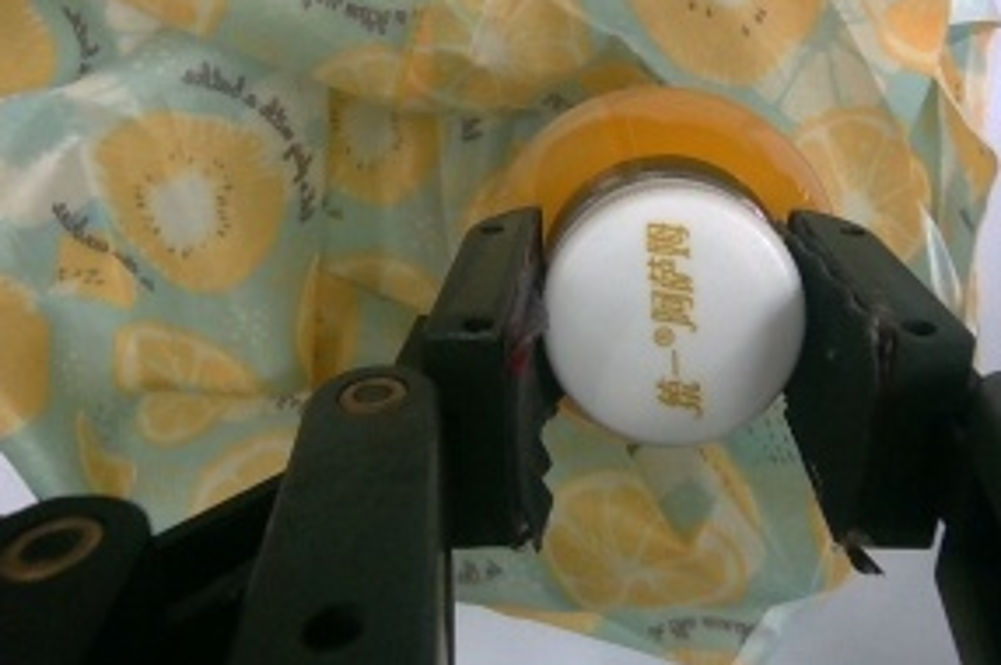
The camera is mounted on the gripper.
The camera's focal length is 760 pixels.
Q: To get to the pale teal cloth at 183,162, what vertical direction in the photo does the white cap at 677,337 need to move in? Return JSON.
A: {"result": "up"}
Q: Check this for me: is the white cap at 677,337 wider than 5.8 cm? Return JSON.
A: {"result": false}
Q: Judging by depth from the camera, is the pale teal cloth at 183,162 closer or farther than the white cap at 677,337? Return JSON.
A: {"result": "farther"}
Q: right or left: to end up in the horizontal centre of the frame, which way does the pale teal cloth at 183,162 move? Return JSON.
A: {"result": "right"}
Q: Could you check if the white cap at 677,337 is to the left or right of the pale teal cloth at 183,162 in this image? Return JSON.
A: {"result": "right"}
